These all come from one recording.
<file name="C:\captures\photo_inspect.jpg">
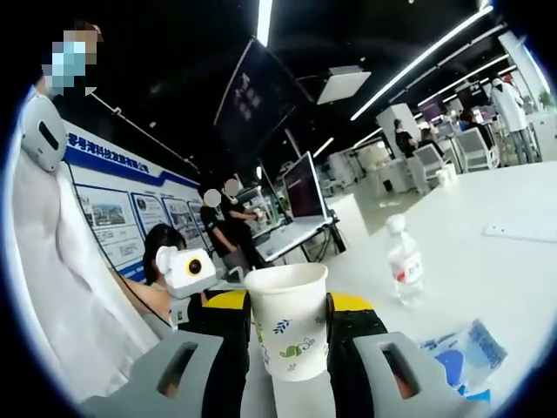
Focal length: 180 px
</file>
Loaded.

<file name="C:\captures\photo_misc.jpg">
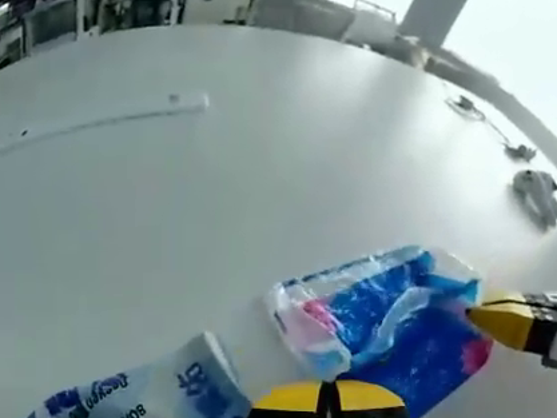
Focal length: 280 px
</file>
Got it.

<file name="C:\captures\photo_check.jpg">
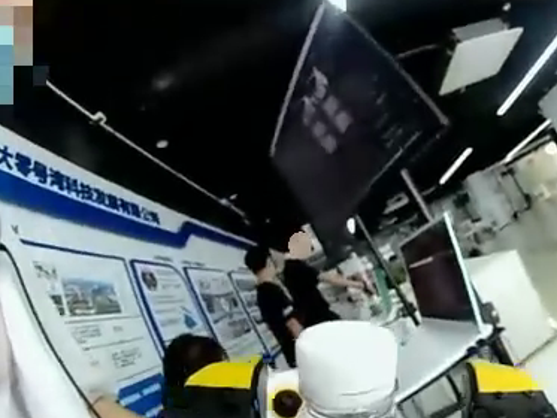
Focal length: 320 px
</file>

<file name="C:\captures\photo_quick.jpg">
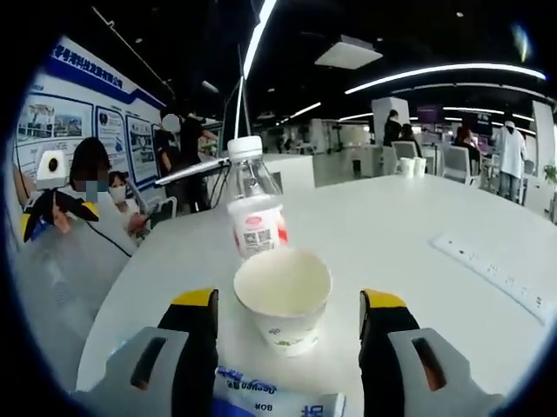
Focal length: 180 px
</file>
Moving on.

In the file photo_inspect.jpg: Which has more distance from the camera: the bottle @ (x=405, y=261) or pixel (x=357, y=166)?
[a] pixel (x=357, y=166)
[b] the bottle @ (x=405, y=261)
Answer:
[a]
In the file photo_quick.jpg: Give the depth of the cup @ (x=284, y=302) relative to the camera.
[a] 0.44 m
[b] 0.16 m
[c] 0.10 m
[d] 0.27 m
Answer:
[c]
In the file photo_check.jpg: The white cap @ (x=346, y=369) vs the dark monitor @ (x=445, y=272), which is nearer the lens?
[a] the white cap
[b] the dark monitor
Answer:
[a]
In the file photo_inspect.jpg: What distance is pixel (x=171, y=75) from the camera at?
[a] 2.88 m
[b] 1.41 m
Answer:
[b]
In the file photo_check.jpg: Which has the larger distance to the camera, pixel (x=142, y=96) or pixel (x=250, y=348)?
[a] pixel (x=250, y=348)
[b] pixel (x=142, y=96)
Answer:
[a]
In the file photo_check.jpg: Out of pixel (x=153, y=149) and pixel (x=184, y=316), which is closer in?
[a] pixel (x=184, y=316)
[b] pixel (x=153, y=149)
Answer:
[a]
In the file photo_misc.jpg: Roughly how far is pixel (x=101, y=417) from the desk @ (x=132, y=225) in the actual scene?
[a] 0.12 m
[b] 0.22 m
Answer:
[a]
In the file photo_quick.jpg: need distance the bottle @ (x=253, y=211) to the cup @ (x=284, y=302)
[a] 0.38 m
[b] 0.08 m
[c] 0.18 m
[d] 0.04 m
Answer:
[b]
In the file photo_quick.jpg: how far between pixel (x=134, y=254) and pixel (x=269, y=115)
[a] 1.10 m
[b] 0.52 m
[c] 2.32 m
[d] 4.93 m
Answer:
[d]
